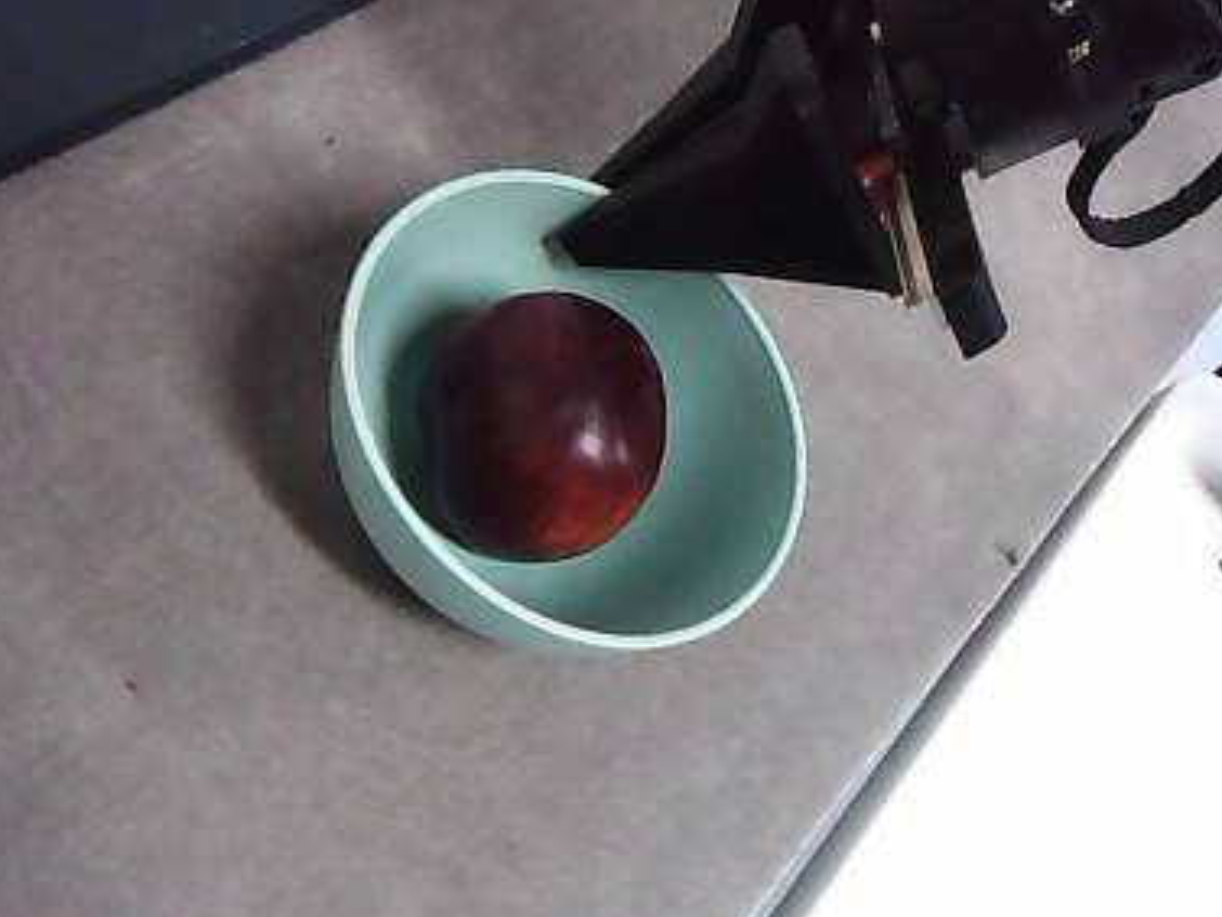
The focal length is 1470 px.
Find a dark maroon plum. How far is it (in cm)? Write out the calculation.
Pixel: (544, 395)
Edges: (546, 294), (546, 557)
Span in pixels = 557 − 294 = 263 px
Actual span ≈ 6.2 cm
Depth = focal length × actual span ÷ span in pixels = 1470 × 6.2 ÷ 263 = 34.7 cm
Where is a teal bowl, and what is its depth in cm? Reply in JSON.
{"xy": [703, 547], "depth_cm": 37.7}
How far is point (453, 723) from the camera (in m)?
0.363
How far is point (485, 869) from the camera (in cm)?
35.6
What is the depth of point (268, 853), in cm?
33.0
